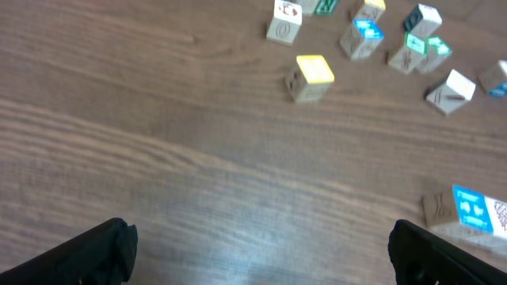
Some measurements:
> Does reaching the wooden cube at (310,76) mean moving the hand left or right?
right
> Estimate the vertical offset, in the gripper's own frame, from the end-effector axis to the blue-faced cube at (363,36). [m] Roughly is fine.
up by 0.05 metres
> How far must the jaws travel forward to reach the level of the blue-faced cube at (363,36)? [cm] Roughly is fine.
24 centimetres
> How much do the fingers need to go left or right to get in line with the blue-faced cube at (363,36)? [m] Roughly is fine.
right by 0.12 metres
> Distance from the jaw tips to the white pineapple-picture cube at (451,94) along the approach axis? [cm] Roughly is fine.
21 centimetres
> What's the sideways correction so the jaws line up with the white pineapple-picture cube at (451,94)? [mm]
right by 218 millimetres
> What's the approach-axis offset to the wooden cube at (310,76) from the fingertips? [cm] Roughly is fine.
16 centimetres
